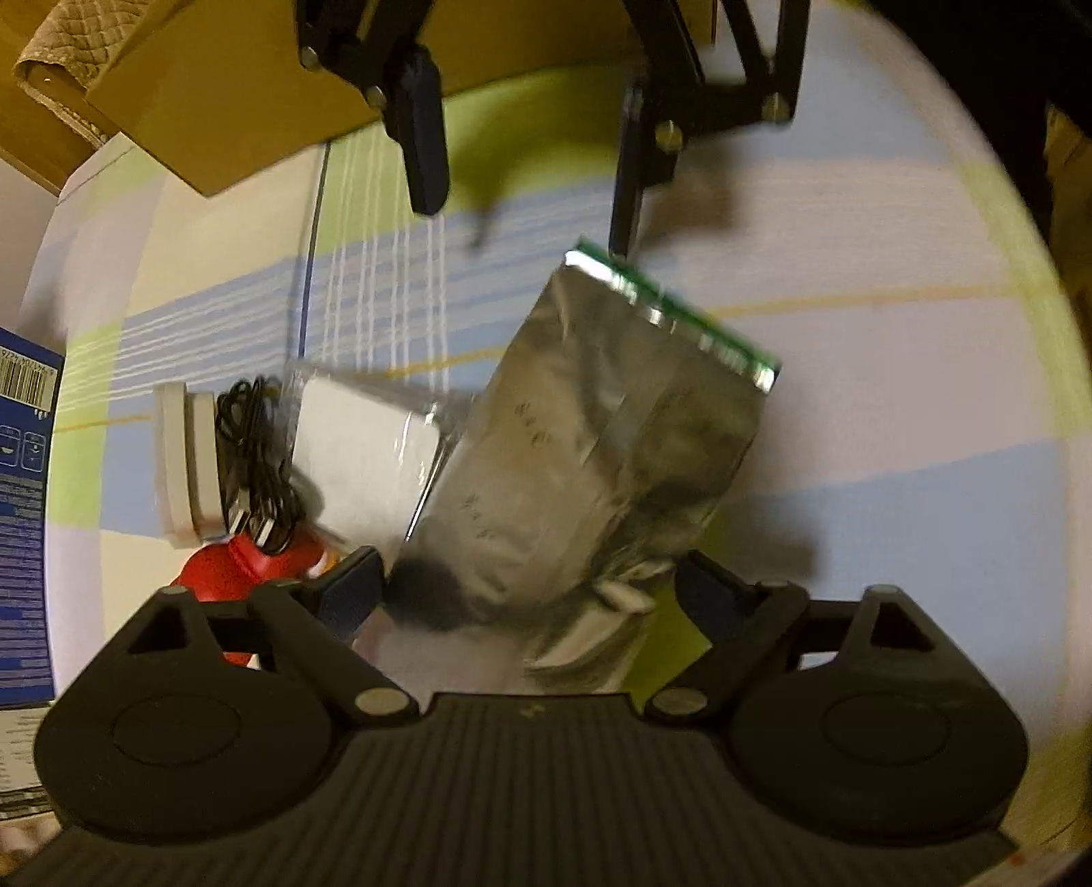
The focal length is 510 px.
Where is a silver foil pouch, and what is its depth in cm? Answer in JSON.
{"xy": [605, 441], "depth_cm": 13.6}
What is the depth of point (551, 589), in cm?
12.9
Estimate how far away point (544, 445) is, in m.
0.14
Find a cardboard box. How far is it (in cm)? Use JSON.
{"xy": [210, 87], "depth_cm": 17.9}
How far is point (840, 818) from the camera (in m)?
0.03
